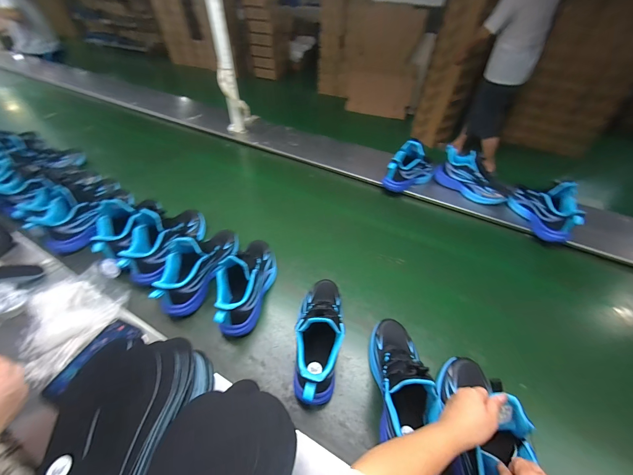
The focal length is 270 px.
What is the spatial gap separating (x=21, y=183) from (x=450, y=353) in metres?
1.296

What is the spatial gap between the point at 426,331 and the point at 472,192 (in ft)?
1.803

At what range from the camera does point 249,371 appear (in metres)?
0.544

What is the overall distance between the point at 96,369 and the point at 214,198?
80.0 centimetres

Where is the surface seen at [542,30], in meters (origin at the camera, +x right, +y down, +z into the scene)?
(1.400, -1.282, 1.660)

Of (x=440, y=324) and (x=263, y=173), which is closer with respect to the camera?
(x=440, y=324)

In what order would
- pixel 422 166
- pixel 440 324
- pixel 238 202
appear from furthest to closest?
pixel 238 202 → pixel 422 166 → pixel 440 324

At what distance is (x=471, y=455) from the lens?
39.7cm

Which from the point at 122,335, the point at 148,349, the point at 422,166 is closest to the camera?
the point at 148,349

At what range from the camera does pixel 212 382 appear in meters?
0.504

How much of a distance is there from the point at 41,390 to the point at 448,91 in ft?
9.367

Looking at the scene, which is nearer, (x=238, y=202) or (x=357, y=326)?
(x=357, y=326)

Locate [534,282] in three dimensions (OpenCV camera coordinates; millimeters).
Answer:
(626, 129, 768)

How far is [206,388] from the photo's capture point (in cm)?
48.3

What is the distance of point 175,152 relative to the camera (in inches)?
49.82

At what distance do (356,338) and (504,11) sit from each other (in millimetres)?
2292

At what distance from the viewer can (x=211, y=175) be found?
1.240 meters

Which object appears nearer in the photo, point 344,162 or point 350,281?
point 350,281

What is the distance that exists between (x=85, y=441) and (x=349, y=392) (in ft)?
1.368

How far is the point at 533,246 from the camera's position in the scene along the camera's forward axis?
829mm

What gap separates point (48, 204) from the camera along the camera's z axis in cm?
75.4

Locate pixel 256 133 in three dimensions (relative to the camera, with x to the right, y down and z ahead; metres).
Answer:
(-0.284, -0.487, 1.258)

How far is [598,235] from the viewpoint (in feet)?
3.345
